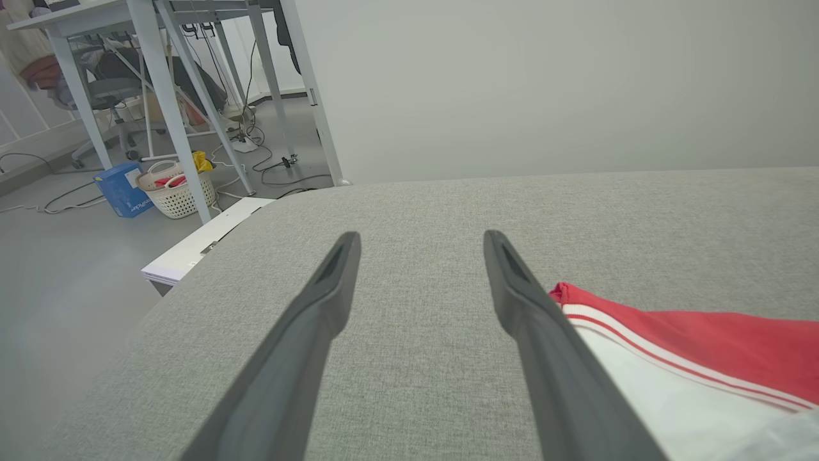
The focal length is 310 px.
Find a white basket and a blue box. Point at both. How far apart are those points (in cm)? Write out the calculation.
White basket: at (171, 199), depth ~ 124.3 cm
Blue box: at (129, 200), depth ~ 135.8 cm
Difference in the image plane ~ 29.2 cm
Depth difference = 135.8 - 124.3 = 11.5 cm
Distance = sqrt(difference in the image plane**2 + depth difference**2) = sqrt(29.2**2 + 11.5**2) = 31.4 cm
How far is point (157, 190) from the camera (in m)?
1.23
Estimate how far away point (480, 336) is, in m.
0.22
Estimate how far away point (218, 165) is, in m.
1.74
